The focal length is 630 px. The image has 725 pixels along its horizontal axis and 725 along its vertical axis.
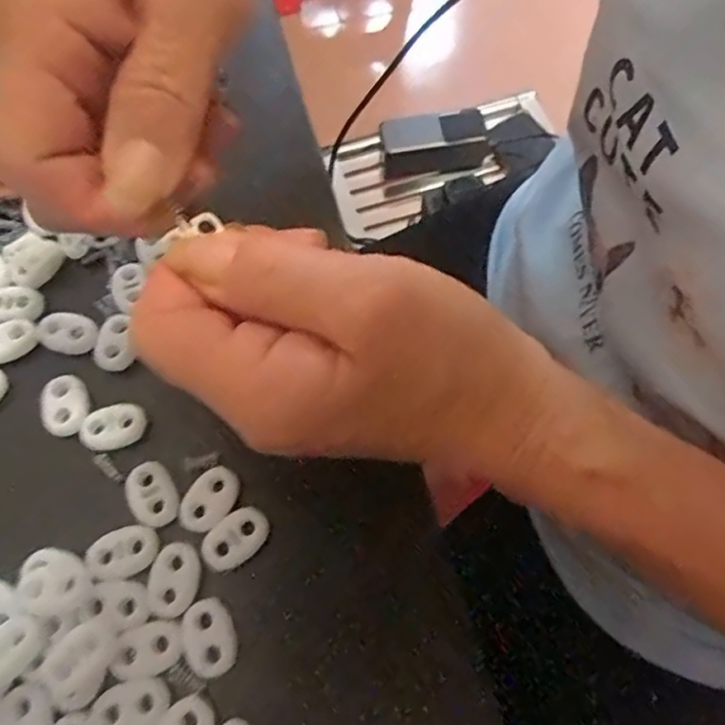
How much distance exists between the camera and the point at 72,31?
159 mm

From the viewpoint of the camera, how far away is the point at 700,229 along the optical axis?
0.635ft

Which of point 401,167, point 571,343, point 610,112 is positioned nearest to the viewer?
point 610,112

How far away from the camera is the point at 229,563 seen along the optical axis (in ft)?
0.68

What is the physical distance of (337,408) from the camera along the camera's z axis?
16.1 cm

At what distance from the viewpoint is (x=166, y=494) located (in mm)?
215

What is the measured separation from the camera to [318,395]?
0.522ft

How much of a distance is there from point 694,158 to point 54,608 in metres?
0.24

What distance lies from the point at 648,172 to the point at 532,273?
4.82 inches

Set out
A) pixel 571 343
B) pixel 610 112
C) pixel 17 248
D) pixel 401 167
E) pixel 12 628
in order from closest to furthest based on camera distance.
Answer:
1. pixel 12 628
2. pixel 610 112
3. pixel 17 248
4. pixel 571 343
5. pixel 401 167

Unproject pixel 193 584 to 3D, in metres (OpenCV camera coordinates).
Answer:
(-0.054, 0.071, 0.204)

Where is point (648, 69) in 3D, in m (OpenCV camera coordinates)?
(0.092, -0.094, 0.204)

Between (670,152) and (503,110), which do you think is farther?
(503,110)

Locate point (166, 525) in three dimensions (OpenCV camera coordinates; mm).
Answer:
(-66, 55, 215)

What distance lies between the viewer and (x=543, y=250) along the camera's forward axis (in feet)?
1.08

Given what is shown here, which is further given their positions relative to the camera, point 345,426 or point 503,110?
point 503,110

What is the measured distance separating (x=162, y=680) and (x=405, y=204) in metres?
0.67

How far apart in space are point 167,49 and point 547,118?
826mm

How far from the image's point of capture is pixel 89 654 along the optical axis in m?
0.19

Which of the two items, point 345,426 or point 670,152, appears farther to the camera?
point 670,152

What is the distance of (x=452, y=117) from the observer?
0.80 meters

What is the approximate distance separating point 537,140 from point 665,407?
61.7cm

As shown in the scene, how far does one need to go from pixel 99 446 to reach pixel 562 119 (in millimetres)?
824
